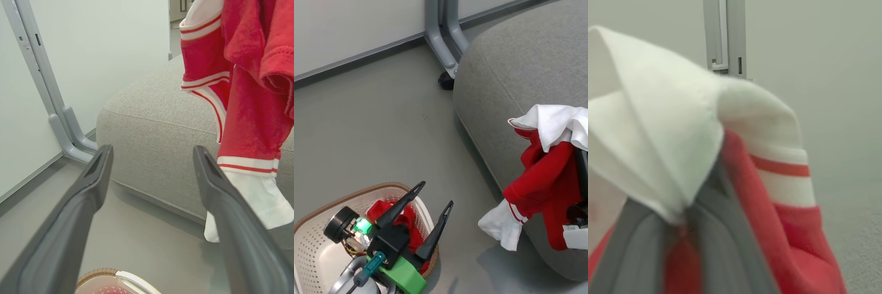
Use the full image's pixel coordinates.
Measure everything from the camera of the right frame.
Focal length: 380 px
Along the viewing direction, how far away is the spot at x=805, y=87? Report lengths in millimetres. 839 millimetres
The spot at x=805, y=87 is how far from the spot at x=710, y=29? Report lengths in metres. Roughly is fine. 0.24 metres
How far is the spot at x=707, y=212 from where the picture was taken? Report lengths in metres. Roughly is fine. 0.08 metres
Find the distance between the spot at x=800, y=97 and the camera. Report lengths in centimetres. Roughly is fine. 84 centimetres
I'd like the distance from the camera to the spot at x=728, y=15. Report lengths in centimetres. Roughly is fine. 74 centimetres
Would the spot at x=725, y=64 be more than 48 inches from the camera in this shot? no
